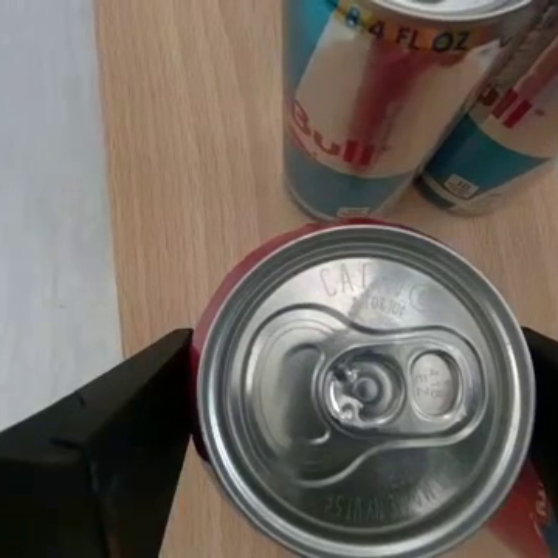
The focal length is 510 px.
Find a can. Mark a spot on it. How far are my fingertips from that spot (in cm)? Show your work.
Where the fingertips would meet: pixel (353, 365), depth ~ 10.9 cm
Can: pixel (363, 380), depth ~ 8.9 cm
Ahead = object depth - fingertip depth = 8.9 - 10.9 = -2.0 cm
Right of the fingertips ~ 0.0 cm
Down from the fingertips ~ -0.1 cm
Distance = sqrt(ahead**2 + right**2 + down**2) = sqrt((-2.0)**2 + 0.0**2 + (-0.1)**2) = 2.0 cm
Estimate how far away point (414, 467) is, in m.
0.088
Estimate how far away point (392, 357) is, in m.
0.090
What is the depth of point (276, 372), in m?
0.088
